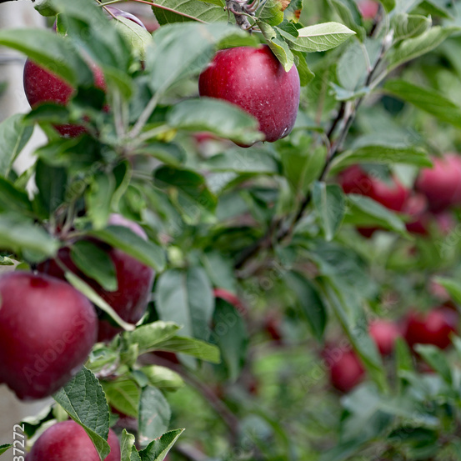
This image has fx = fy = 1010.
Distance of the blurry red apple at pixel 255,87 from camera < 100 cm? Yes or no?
yes
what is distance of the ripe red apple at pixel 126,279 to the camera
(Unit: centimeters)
Approximately 75.6 cm.
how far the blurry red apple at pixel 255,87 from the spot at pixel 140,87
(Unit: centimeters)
roughly 10.8 cm
